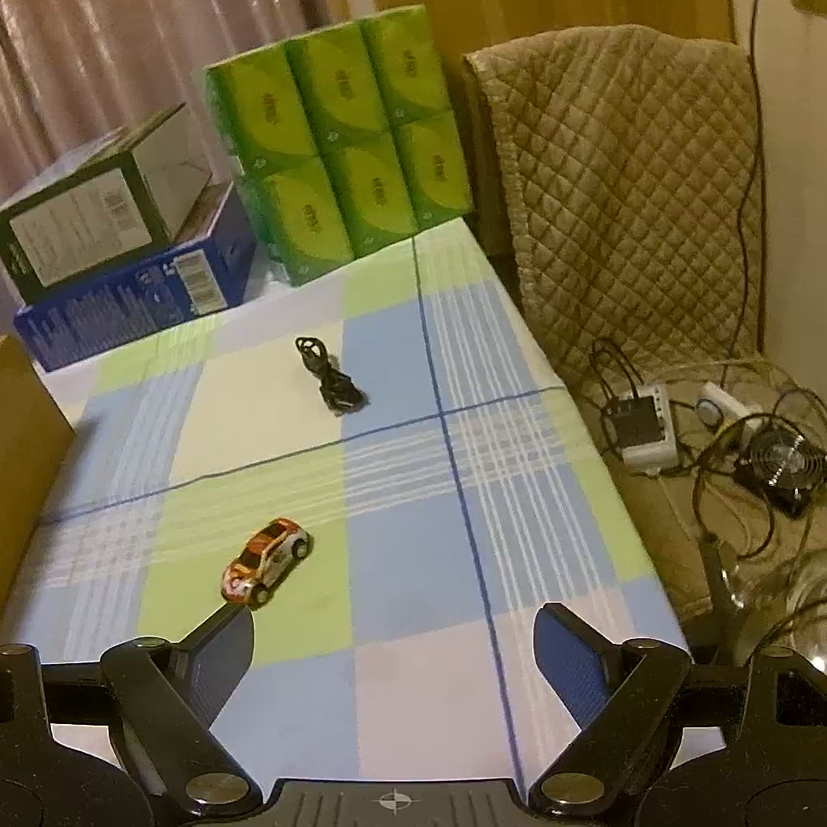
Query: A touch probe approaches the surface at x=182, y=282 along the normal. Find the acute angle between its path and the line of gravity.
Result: ~90 degrees
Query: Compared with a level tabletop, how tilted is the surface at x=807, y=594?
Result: ~17 degrees
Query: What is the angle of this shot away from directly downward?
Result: ~51 degrees
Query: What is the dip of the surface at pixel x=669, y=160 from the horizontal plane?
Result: ~82 degrees
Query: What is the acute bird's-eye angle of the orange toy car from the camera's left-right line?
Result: ~56 degrees
